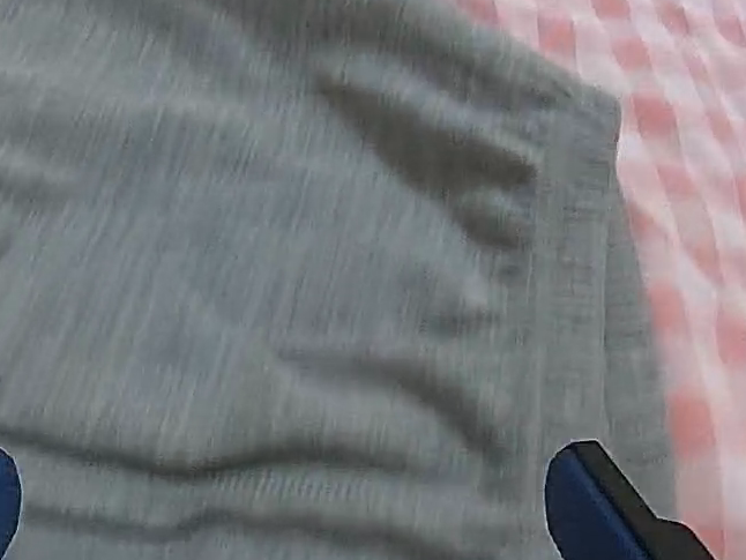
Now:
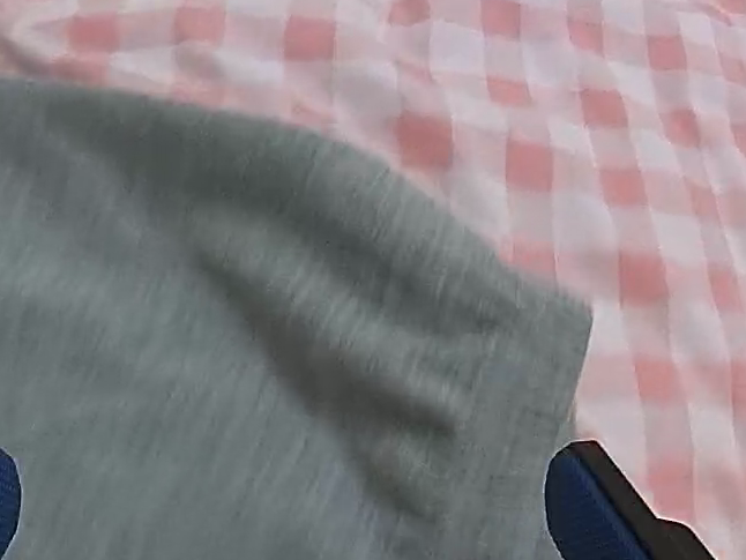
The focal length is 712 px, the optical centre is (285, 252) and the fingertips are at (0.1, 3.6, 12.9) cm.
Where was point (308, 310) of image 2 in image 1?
[411, 105]
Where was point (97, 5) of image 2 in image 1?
out of view
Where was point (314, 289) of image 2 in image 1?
[413, 90]
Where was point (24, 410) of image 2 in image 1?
[181, 200]
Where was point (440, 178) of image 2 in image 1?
[493, 26]
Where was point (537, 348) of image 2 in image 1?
[585, 119]
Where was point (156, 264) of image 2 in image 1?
[282, 94]
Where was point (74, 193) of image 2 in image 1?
[211, 46]
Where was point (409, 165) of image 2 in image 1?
[470, 14]
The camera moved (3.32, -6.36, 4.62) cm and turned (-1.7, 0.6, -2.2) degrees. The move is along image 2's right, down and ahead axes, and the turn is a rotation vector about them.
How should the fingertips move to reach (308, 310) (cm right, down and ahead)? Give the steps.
Same point in image 1: (411, 105)
Lens distortion: small
With the camera's turn undone = (411, 105) rotated by (1.7, -0.6, 2.2) degrees = (410, 88)
Parallax in y = 88 - 310 = -222 px
Pixels from centre = 88 - 252 = -164 px
Depth = (focal length × move down - pixels from centre × move ahead) / parallax = (712 × (-6.36) - (-164) × 4.62) / (-222) = (-4528.32 - (-757.68)) / (-222) = -3770.64 / (-222) = 17.0 cm
Right of the camera = (x - centre x) × depth / focal length = (308 - 285) × 17.0 / 712 = 0.5 cm
Down from the camera = (y - centre y) × depth / focal length = (310 - 252) × 17.0 / 712 = 1.4 cm
Offset = (right, down, depth) - fingertips = (0.5, 1.4, 17.0) - (0.1, 3.6, 12.9) = (0.4, -2.2, 4.1) cm
Would the fingertips close on that exact spot? no
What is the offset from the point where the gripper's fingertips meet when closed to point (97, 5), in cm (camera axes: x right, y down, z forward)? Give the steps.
Same point in image 1: out of view, so can't triangulate
Depth by eye ≈ 23.3 cm
Right of the camera ≈ -6.6 cm
Down from the camera ≈ -8.7 cm
Offset = (right, down, depth) - fingertips = (-6.6, -8.7, 23.3) - (0.1, 3.6, 12.9) = (-6.7, -12.3, 10.4) cm
Would the fingertips close on that exact spot? no
